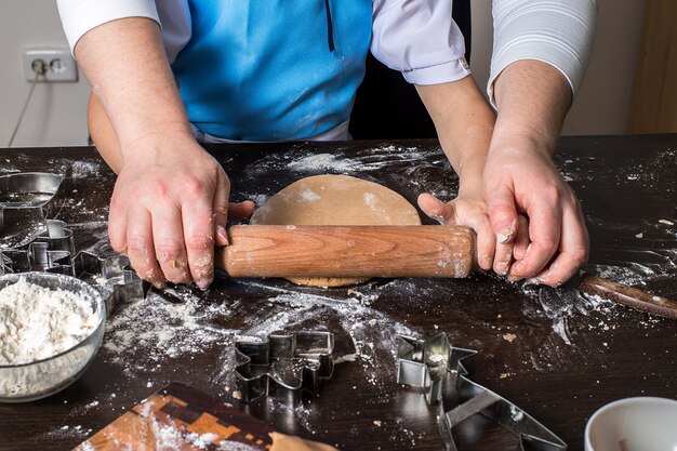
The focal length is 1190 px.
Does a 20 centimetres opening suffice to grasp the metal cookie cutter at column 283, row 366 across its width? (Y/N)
Y

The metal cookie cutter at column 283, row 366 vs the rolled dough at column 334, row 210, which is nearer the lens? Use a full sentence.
In this photo, of the metal cookie cutter at column 283, row 366 and the rolled dough at column 334, row 210, the one closer to the camera is the metal cookie cutter.

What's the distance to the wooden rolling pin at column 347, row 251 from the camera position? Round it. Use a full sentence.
From the lens, the wooden rolling pin at column 347, row 251 is about 107 centimetres away.

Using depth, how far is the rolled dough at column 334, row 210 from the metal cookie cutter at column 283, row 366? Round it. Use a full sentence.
The segment joining the rolled dough at column 334, row 210 and the metal cookie cutter at column 283, row 366 has a length of 25 centimetres.

